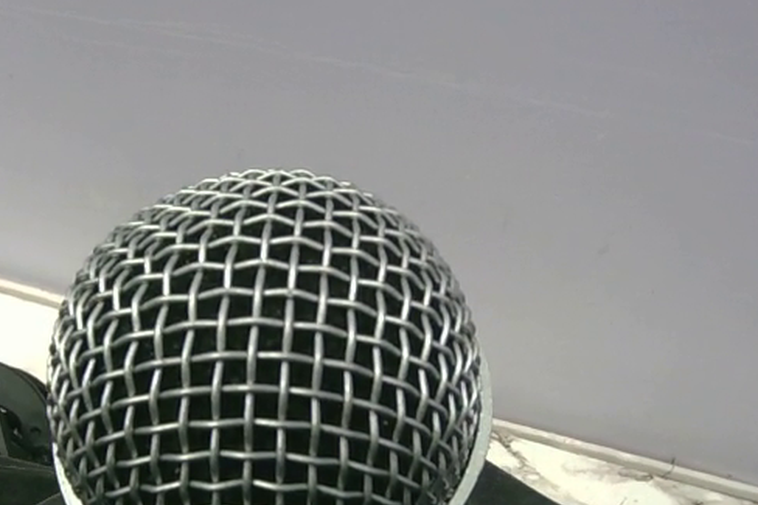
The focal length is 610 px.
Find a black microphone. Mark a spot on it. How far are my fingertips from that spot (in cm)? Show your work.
Where the fingertips would meet: pixel (310, 415), depth ≈ 14.9 cm
Black microphone: pixel (271, 409), depth ≈ 6.3 cm
Ahead = object depth − fingertip depth = 6.3 − 14.9 = -8.6 cm
Right of the fingertips ≈ -0.1 cm
Down from the fingertips ≈ -1.2 cm
Total distance = √(ahead² + right² + down²) = √((-8.6)² + (-0.1)² + (-1.2)²) = 8.7 cm
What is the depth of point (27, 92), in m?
0.312
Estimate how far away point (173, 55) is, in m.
0.264
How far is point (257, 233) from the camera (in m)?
0.069
